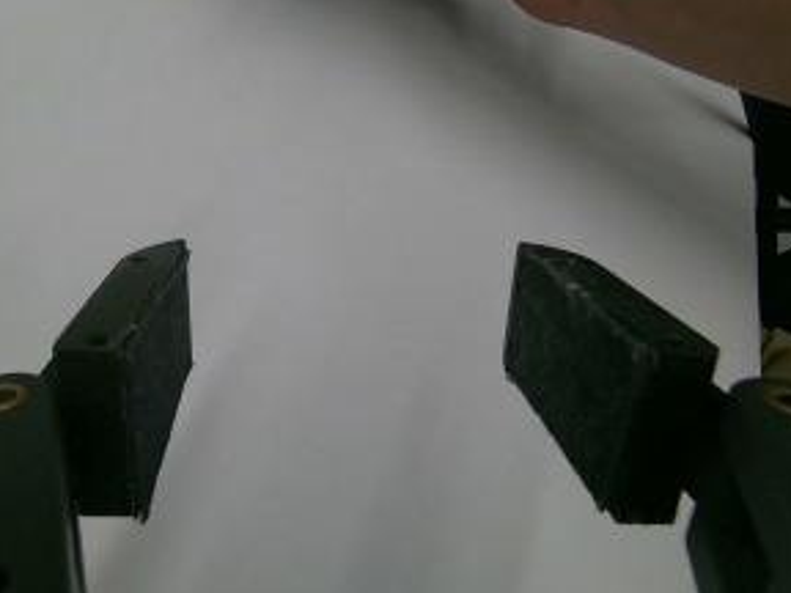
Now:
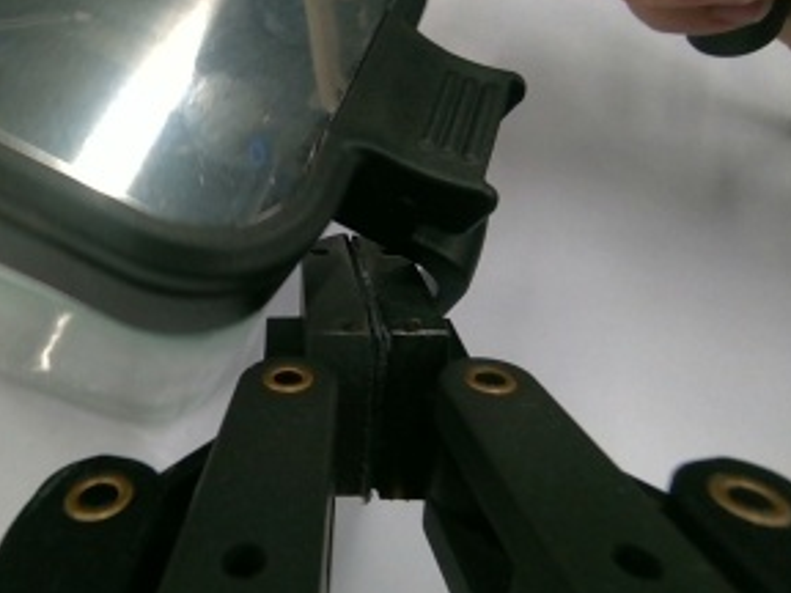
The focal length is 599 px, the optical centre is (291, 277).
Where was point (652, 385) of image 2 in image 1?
hidden
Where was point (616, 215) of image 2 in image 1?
[606, 186]
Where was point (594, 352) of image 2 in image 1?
hidden
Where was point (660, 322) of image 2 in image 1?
[634, 260]
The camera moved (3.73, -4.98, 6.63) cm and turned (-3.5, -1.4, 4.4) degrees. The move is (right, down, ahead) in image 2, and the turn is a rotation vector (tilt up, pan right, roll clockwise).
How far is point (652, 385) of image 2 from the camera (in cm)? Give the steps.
Match in image 1: hidden, so can't triangulate
Depth ≈ 18.0 cm
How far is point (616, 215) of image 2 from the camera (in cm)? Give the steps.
Match in image 1: (606, 186)
Lens distortion: small
Corrected for the turn = (606, 186) rotated by (3.5, 1.4, -4.4) degrees = (619, 121)
Parallax in y = 121 - 215 = -94 px
Pixels from centre = 121 - 277 = -156 px
Depth = (focal length * move down - pixels from centre * move ahead) / parallax = (599 * (-4.98) - (-156) * 6.63) / (-94) = (-2983.02 - (-1034.28)) / (-94) = -1948.74 / (-94) = 20.7 cm
